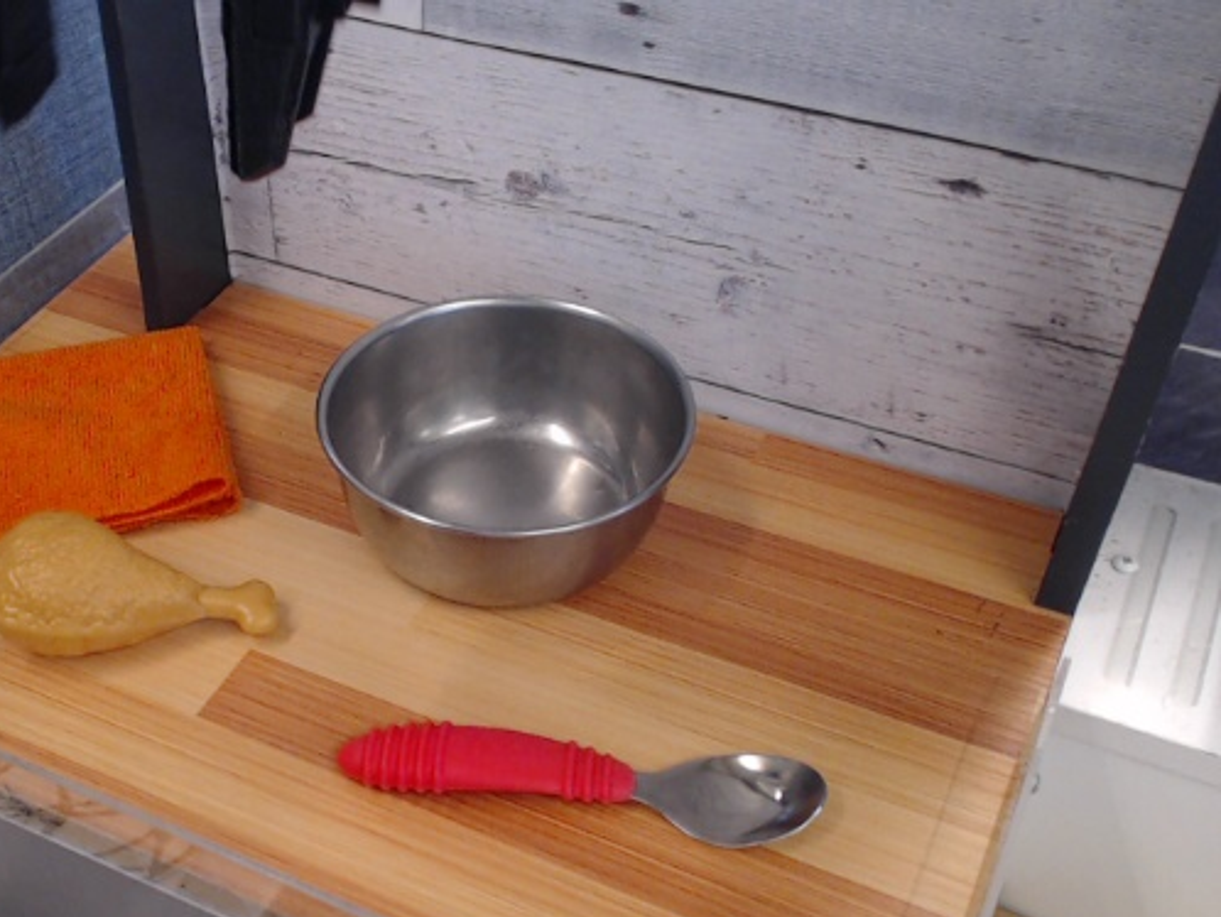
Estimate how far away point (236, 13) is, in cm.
27.3
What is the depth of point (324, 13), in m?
0.29
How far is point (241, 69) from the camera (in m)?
0.28
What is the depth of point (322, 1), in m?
0.28
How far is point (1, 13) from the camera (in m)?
0.29
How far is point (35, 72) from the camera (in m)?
0.32
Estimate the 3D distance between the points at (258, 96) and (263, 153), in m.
0.01
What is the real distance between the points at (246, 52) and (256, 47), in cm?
0.2
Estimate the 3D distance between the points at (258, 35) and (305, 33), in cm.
0.9
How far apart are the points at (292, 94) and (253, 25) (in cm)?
1.6
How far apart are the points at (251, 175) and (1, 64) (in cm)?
5.4
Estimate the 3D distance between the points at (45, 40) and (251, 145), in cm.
5.7
